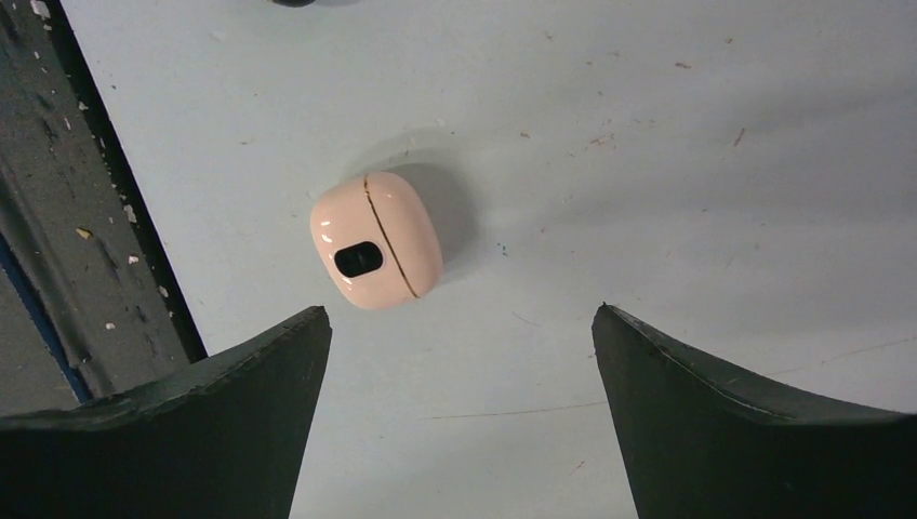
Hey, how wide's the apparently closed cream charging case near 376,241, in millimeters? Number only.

44

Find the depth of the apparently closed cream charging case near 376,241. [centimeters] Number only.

17.3

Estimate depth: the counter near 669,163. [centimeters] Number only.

18.5

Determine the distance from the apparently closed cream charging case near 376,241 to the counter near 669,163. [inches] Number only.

4.7

